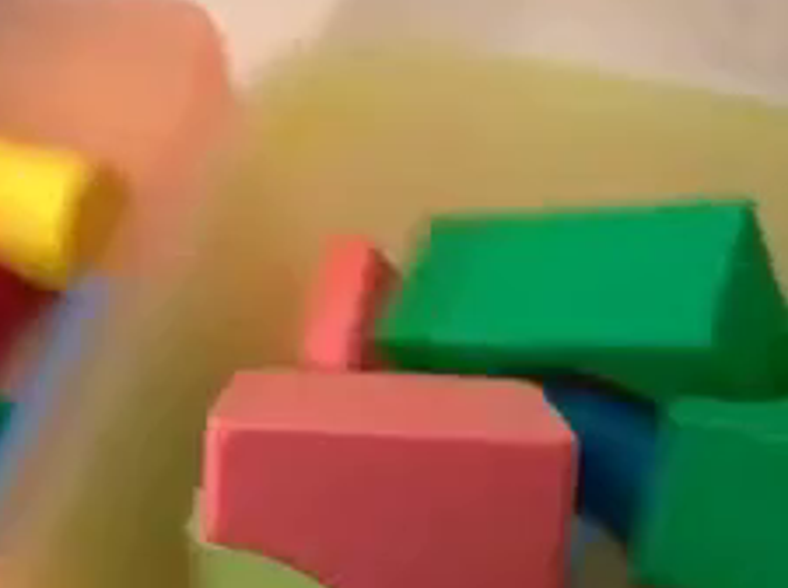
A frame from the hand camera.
Along the viewing direction, how far away is the green wedge-like block near (625, 299)?
176 mm
Roughly how long would you say the green wedge-like block near (625, 299) is?
65 mm
